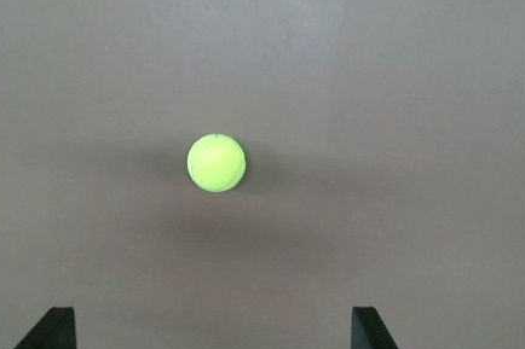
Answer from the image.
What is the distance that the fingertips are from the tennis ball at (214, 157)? About 354 mm
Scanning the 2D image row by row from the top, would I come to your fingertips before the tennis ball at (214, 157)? No
